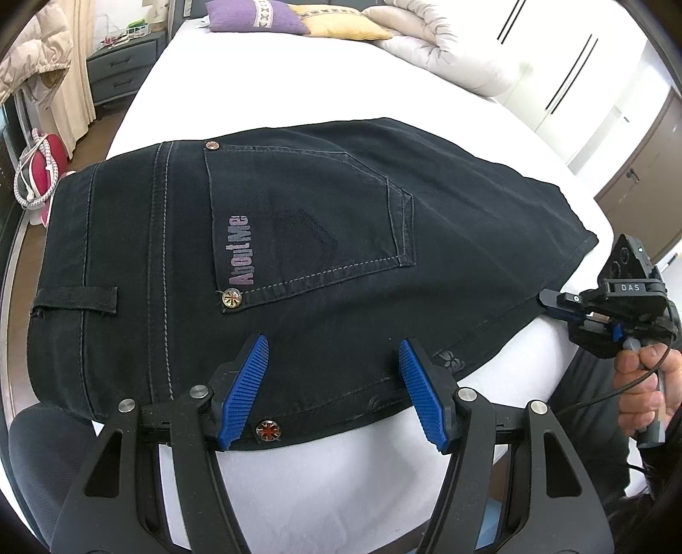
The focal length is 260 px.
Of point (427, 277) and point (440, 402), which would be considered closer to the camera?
point (440, 402)

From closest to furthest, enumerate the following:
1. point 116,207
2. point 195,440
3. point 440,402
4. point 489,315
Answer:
1. point 195,440
2. point 440,402
3. point 116,207
4. point 489,315

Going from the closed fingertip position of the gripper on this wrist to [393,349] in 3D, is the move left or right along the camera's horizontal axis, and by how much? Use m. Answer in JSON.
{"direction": "right", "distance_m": 0.029}

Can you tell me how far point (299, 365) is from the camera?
0.372 ft

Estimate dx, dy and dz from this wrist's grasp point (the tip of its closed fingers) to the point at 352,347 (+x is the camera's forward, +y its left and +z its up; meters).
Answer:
(-0.006, -0.008, 0.000)

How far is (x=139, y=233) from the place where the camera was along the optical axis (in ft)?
0.36

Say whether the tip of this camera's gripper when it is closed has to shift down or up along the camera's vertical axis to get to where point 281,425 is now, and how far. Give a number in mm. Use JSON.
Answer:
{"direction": "down", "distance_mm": 29}

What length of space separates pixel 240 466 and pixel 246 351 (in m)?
0.05

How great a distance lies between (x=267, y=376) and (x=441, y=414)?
0.243 ft

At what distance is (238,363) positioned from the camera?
86 mm

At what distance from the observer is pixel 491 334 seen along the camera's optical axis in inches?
5.83

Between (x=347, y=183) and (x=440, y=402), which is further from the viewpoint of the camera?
(x=347, y=183)

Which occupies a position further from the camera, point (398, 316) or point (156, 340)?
point (398, 316)

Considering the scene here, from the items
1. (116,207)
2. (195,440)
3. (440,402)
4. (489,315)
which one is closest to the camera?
(195,440)

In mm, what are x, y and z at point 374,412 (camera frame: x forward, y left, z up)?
(109, -17, -63)

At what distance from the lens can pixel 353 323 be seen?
0.13 meters

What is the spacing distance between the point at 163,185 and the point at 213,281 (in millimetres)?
71

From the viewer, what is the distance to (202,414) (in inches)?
2.44

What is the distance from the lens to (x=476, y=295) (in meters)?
0.16

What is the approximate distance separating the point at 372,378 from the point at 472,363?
6.5 cm

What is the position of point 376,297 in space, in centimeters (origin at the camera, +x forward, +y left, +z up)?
(14.0, -2.1, -1.2)

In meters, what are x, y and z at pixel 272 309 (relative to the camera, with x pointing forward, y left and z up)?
(0.121, 0.031, -0.016)

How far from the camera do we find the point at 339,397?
10.9cm

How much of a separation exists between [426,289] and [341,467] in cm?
10.9

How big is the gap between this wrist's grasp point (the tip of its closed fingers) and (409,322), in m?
0.04

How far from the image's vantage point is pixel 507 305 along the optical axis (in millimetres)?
163

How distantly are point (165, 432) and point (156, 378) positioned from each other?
0.143 ft
